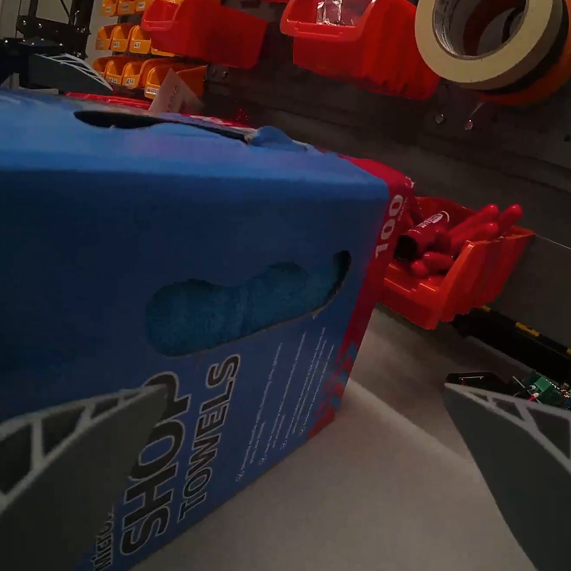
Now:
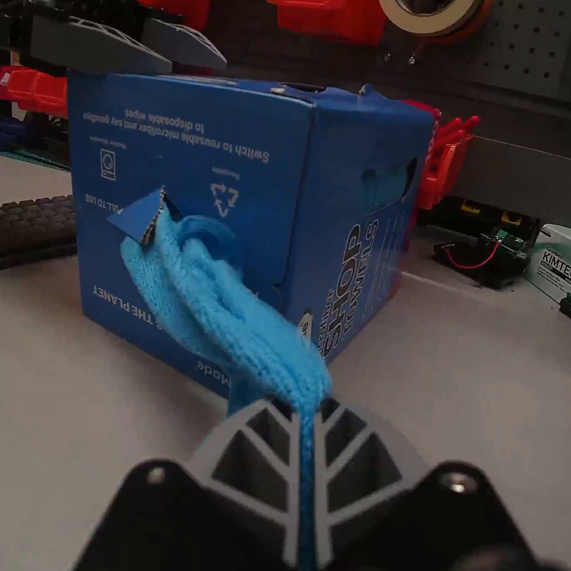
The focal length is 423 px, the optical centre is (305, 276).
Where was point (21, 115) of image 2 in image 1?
hidden
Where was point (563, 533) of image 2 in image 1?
out of view
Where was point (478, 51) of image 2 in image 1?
[556, 120]
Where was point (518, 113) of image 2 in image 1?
out of view
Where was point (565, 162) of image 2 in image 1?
out of view
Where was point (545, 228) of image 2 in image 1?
out of view
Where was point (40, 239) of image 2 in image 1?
out of view
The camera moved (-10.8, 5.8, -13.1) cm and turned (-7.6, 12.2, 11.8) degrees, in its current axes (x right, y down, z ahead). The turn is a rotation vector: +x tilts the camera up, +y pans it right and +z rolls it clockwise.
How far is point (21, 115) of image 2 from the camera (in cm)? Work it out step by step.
Same point in image 1: hidden, so can't triangulate
Depth ≈ 86.1 cm
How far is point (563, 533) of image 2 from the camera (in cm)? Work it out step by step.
Same point in image 1: out of view, so can't triangulate
Depth ≈ 20.1 cm
